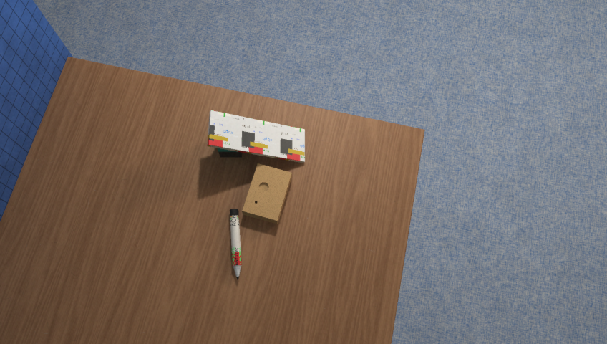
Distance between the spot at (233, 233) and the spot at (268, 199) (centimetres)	10
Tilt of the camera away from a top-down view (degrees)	19
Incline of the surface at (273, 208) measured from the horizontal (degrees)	0
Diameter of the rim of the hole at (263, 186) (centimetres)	2
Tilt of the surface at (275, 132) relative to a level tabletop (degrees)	26
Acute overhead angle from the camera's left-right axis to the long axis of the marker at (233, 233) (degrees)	85
